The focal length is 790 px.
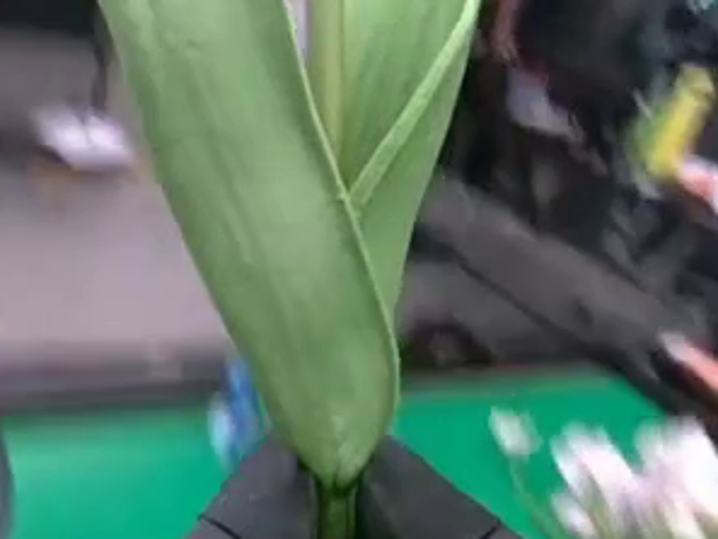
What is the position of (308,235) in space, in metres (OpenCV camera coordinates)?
(-0.006, -0.004, 0.089)

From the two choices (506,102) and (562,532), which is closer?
(562,532)

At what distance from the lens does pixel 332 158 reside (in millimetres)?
91

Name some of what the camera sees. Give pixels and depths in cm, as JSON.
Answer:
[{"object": "leaves", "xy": [269, 165], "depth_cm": 8.8}]

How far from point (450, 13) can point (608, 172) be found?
2146 mm

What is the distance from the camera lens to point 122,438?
459mm

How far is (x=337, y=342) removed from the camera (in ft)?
0.296

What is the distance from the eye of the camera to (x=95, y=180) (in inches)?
123.73

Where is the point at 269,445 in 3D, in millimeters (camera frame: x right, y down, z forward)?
(-11, 21, 92)

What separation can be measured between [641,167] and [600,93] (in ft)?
0.898

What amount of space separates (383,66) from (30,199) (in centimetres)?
293.9

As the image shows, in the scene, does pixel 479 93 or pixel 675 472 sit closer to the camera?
pixel 675 472

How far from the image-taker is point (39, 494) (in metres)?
0.397

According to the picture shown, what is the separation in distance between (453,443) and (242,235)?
20.05 inches

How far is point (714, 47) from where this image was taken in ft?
10.922

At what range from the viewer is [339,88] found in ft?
0.320

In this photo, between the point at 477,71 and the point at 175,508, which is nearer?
the point at 175,508

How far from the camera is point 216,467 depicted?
0.466 meters
